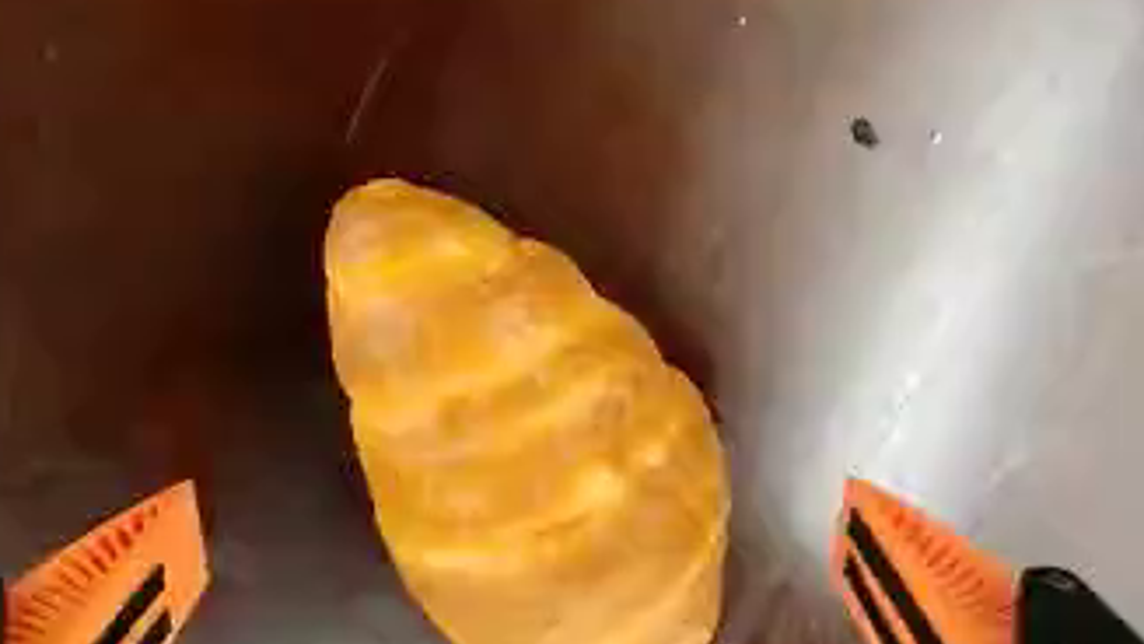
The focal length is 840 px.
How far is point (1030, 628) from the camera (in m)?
0.119
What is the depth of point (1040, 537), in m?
0.218
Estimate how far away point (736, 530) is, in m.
0.204
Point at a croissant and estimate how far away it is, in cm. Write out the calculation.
Pixel: (544, 467)
Edges: (406, 580), (648, 338)
Span in pixels = √((648 − 406)² + (580 − 338)²) = 342 px
Physical span ≈ 6.4 cm
Distance from the camera = focal length × physical span / span in pixels = 840 × 6.4 / 342 = 15.7 cm
